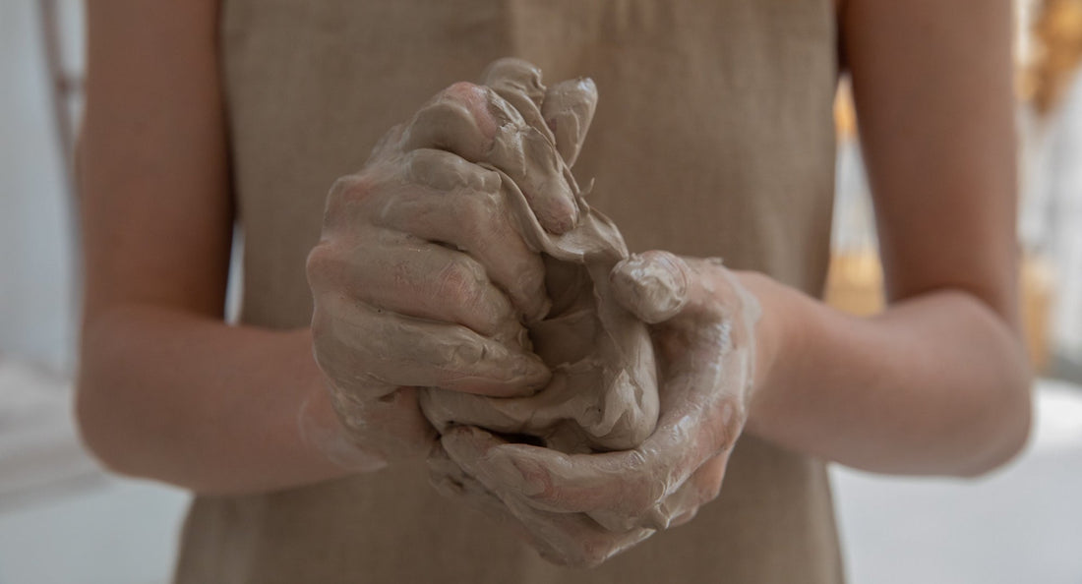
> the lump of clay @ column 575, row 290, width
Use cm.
7 centimetres
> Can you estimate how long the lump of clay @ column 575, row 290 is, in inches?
5 inches
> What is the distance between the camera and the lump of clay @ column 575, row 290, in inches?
19 inches
